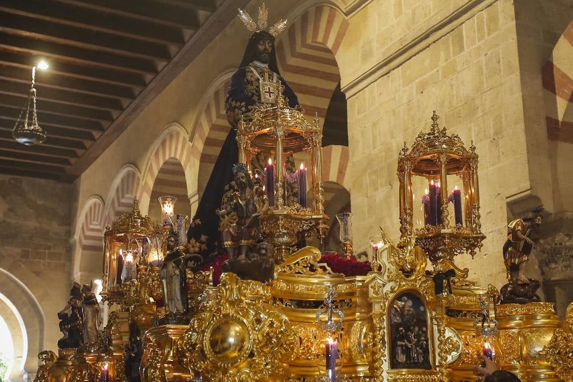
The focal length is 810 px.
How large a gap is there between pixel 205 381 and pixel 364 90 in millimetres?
3981

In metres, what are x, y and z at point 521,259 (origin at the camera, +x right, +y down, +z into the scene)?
(1.09, 0.32, 3.70)

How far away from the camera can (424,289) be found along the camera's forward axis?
323 cm

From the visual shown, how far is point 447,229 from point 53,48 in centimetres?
756

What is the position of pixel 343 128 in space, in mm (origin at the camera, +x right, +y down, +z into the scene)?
(794, -864, 11124)

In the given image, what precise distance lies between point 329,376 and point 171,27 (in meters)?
7.40

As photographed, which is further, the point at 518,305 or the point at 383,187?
the point at 383,187

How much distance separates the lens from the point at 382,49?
6397mm

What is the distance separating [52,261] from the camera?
556 inches

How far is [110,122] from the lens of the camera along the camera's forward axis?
12.3m

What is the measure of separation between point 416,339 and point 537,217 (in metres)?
1.02

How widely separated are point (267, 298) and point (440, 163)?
1.41 metres

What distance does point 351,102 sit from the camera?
6.71 metres

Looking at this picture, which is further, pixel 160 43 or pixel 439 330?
pixel 160 43

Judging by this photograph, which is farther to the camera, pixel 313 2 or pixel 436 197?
pixel 313 2

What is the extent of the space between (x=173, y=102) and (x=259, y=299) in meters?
7.91

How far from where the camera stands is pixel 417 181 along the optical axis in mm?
5606

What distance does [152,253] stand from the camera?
458 centimetres

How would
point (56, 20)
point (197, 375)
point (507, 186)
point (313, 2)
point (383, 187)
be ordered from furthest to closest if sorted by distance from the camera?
point (56, 20) > point (313, 2) > point (383, 187) > point (507, 186) > point (197, 375)

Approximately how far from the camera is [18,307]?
13750 millimetres

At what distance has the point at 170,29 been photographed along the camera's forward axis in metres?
9.90

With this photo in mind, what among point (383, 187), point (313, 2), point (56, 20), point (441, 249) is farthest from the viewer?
point (56, 20)

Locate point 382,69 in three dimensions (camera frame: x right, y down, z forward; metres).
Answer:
(0.76, -0.96, 6.35)
